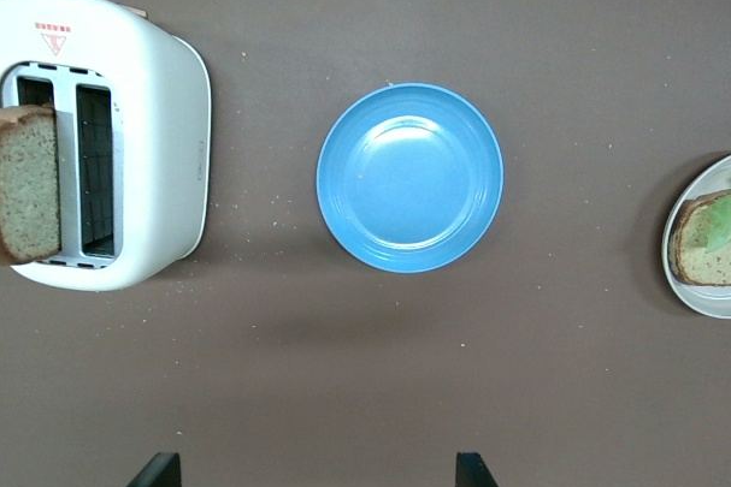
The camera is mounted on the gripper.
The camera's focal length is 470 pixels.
Q1. Suppose the picture is shown in a mirror. Does the toaster then appear on the left?
A1. no

Q2. When the toaster is dragged toward the photo's centre, which side of it leads, right or left?
A2. right

